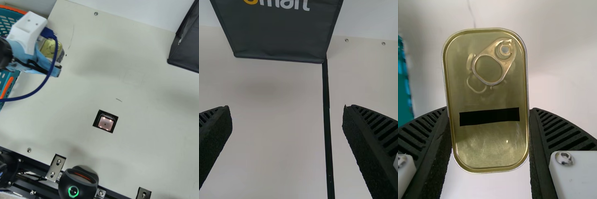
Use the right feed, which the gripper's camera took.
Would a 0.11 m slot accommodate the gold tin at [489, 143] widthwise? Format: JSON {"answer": true}
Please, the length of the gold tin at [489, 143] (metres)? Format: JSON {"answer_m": 0.100}
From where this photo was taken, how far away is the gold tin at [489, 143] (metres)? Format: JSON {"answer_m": 0.115}
